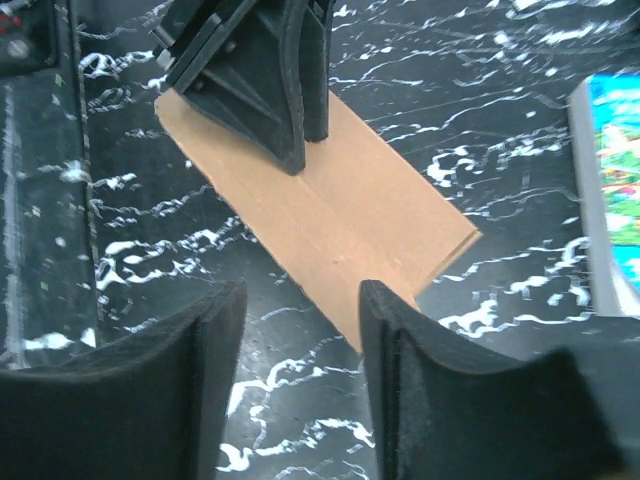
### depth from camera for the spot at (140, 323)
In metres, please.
0.336m

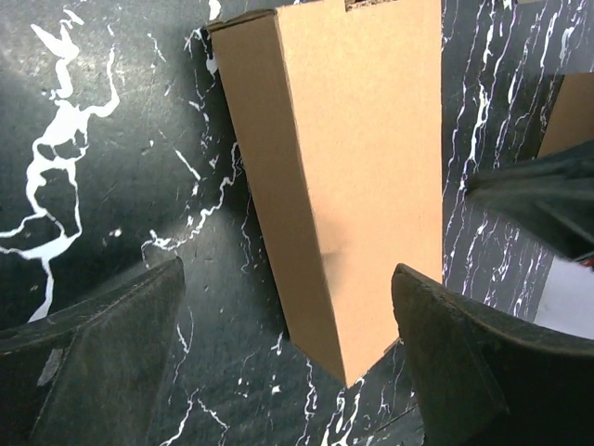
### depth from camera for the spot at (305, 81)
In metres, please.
0.125m

